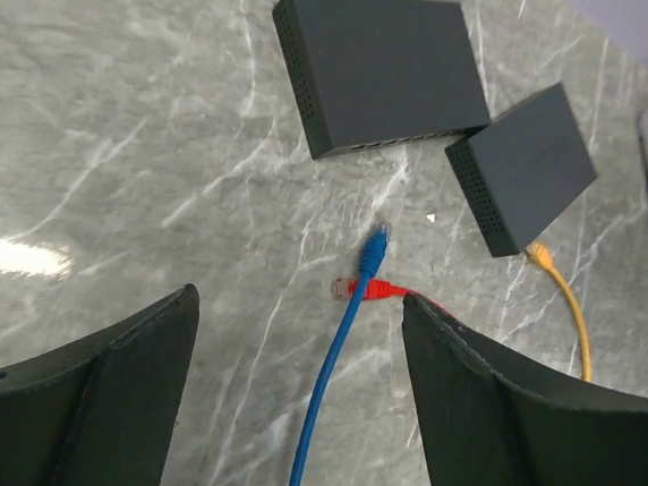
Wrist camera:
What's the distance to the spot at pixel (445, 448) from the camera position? 0.101 meters
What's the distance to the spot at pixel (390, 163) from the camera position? 0.321 meters
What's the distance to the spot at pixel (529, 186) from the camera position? 0.365 meters
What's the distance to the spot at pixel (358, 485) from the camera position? 0.273 meters
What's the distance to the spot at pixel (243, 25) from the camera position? 0.271 meters
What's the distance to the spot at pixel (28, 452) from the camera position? 0.063 meters
